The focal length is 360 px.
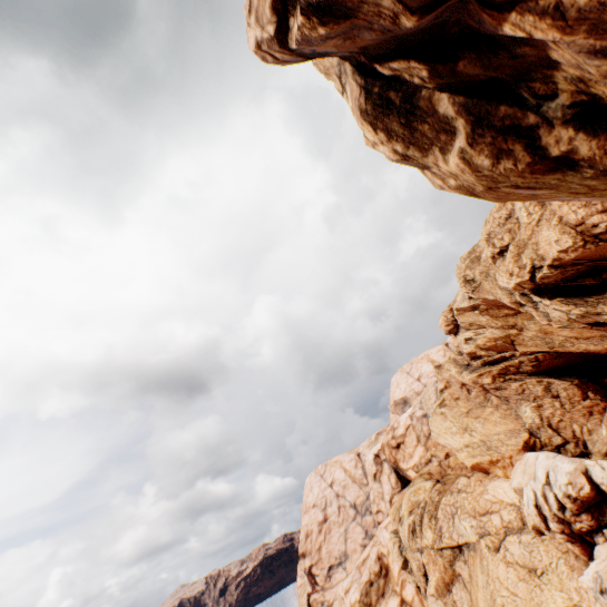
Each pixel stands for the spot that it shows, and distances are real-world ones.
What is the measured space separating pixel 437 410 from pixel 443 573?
67.8 feet

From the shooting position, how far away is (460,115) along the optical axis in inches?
284

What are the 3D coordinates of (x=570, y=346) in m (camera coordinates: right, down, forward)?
(24.69, 3.99, 33.20)

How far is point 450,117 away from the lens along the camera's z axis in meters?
7.41

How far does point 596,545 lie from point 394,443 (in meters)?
41.9

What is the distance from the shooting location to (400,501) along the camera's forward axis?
2427 inches

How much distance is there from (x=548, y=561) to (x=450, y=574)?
1333 cm

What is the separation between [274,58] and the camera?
812 centimetres

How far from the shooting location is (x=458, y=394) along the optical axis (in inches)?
2019

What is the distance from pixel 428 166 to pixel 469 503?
2121 inches

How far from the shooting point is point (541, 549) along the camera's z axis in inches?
1537

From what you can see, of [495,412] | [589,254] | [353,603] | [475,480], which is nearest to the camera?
[589,254]

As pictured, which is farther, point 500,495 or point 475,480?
point 475,480

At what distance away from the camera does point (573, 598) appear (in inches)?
1349

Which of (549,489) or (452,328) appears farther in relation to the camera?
(452,328)

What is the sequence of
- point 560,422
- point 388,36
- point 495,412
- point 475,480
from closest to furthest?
point 388,36 → point 560,422 → point 495,412 → point 475,480

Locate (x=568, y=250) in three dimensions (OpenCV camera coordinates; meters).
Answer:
(14.15, -2.86, 19.14)

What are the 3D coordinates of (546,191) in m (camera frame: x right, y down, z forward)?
(4.84, -2.24, 7.13)

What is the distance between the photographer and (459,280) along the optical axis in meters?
34.6

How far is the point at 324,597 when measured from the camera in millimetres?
80425

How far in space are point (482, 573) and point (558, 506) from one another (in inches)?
533

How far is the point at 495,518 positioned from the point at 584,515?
494 inches

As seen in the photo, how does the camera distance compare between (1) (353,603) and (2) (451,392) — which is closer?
(2) (451,392)
